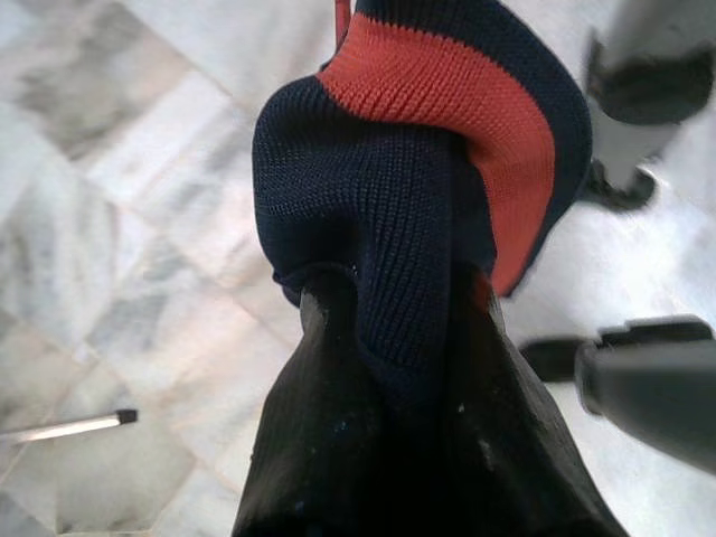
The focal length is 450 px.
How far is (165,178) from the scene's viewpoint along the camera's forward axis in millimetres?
823

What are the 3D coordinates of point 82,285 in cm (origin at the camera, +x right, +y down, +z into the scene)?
(-53.2, 2.6, 85.3)

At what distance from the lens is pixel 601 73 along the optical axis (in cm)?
32.1

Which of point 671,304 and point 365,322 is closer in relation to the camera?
point 365,322

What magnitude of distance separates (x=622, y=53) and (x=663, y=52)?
2.5 cm

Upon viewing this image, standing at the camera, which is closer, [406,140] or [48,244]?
[406,140]

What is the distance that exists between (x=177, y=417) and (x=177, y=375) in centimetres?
7.4

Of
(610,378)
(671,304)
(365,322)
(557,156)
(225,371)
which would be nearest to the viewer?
(365,322)

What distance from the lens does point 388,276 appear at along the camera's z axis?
0.208ft

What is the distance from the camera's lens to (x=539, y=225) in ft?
0.357

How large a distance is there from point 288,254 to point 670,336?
36.2cm

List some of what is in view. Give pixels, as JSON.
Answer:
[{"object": "red band", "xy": [521, 154]}]

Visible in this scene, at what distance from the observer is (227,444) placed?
0.756m

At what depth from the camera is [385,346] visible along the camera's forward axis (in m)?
0.060

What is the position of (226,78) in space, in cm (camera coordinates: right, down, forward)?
(-24.2, -35.0, 80.9)

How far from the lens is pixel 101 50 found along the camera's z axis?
87.4cm

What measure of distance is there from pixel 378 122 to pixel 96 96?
100.6 cm

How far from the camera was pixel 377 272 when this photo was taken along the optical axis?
64 mm
